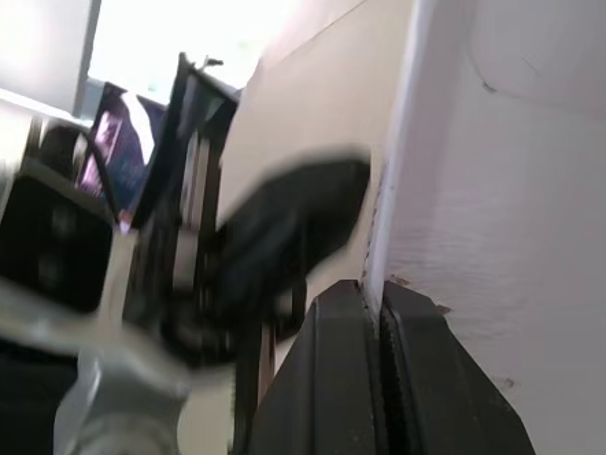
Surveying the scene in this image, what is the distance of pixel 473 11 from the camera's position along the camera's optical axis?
0.117 m

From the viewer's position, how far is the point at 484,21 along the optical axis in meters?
0.117

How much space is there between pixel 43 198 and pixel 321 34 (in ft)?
1.446

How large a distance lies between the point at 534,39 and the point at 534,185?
0.106 feet

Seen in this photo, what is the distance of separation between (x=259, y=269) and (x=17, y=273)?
2.66 inches

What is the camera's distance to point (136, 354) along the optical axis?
0.175 metres

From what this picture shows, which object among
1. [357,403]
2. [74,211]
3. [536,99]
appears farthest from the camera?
[74,211]

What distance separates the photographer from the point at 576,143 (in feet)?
0.400

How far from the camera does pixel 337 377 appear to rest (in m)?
0.066

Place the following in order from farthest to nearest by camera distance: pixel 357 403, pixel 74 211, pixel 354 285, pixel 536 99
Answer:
pixel 74 211 > pixel 536 99 > pixel 354 285 > pixel 357 403

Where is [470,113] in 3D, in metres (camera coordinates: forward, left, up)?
(0.116, -0.036, 0.025)

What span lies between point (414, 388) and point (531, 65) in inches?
3.40

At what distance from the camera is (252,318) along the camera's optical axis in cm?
17.5

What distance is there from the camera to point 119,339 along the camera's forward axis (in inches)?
6.82

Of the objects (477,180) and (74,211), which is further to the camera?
(74,211)

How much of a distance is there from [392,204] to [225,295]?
0.089m

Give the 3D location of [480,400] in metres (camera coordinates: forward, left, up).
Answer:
(0.064, -0.022, -0.021)

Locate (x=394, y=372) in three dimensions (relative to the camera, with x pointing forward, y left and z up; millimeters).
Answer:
(69, -12, -19)

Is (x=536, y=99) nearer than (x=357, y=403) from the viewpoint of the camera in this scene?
No

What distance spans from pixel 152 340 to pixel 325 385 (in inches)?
4.94

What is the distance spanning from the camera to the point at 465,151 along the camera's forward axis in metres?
0.117

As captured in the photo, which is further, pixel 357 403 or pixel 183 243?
pixel 183 243

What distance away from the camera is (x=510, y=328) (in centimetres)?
11.4
